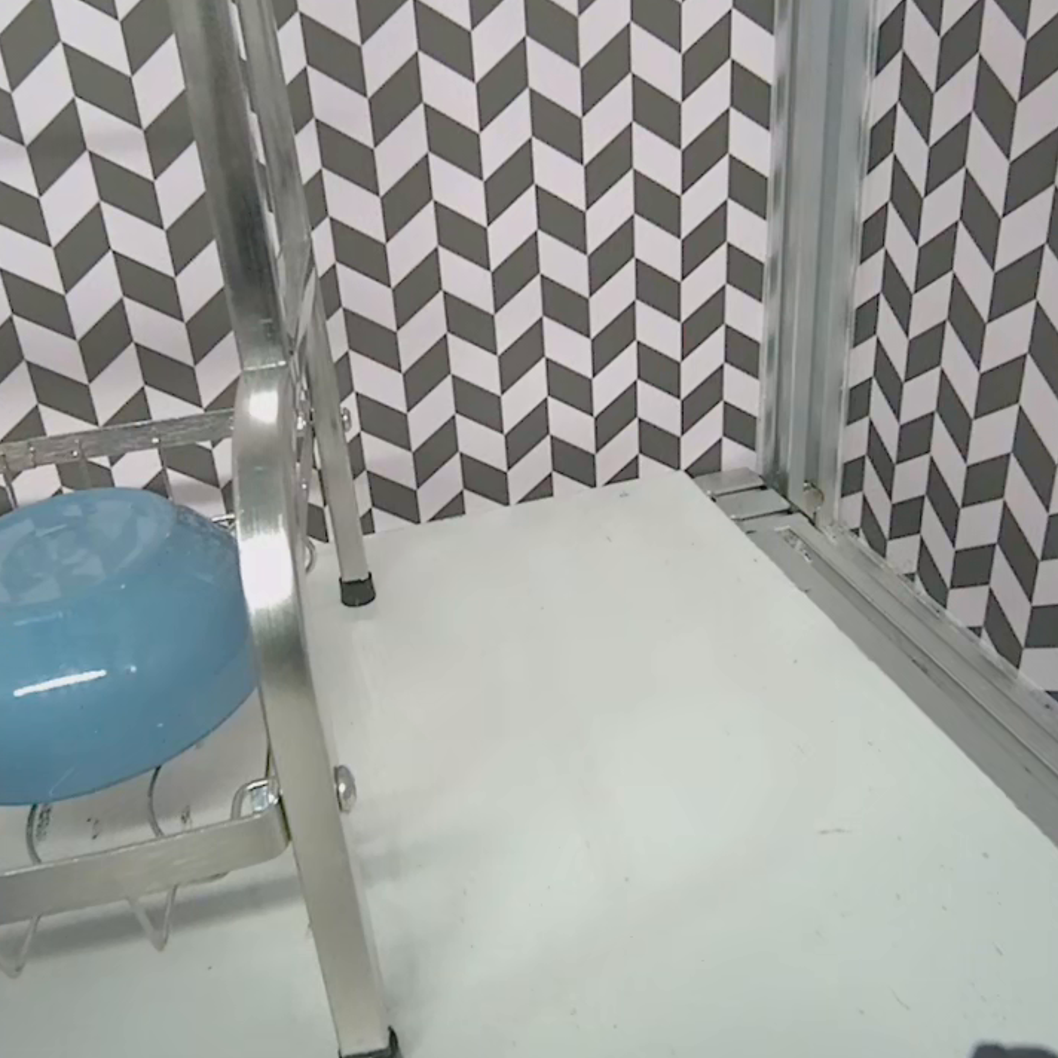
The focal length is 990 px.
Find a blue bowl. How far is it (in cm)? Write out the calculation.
Position in the image: (76, 666)
Edges: (41, 502), (94, 791)
Size in pixels = sqrt((94 - 41)^2 + (791 - 502)^2) = 294 px
Physical size: about 8.6 cm
Distance = focal length * physical size / size in pixels = 990 * 8.6 / 294 = 29.0 cm
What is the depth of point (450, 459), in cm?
52.1
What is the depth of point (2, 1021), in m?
0.273
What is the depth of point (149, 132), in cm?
43.9
